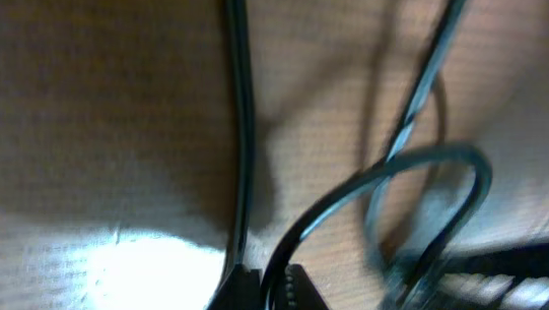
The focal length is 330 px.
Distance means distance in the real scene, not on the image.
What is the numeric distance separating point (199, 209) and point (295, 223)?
0.113 ft

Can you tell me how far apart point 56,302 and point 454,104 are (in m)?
0.137

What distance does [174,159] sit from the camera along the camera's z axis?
81 mm

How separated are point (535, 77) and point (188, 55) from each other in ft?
0.430

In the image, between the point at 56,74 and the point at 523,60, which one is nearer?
the point at 56,74

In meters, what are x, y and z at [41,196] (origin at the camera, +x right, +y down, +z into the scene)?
(-0.052, 0.009, 0.072)

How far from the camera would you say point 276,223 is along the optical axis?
10.6cm

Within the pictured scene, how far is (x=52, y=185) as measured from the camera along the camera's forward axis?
7.2 cm

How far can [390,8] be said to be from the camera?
0.286 feet

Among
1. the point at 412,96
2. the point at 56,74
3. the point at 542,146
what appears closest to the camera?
the point at 56,74

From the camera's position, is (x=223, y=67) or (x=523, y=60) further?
(x=523, y=60)

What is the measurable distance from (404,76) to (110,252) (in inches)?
3.83

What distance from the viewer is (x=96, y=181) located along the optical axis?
0.076m

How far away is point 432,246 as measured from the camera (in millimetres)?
157

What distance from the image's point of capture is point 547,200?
0.187 metres

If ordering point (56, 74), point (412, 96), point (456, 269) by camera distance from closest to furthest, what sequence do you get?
point (56, 74) → point (412, 96) → point (456, 269)

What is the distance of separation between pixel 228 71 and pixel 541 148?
0.520ft

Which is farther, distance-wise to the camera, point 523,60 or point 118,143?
point 523,60

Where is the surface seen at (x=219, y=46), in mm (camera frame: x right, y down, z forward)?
(-12, -24, 74)

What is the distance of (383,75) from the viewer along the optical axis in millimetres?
96

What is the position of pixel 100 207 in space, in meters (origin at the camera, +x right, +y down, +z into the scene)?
(-0.042, 0.013, 0.079)

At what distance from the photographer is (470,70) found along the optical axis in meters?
0.111

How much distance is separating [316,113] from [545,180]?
6.13 inches
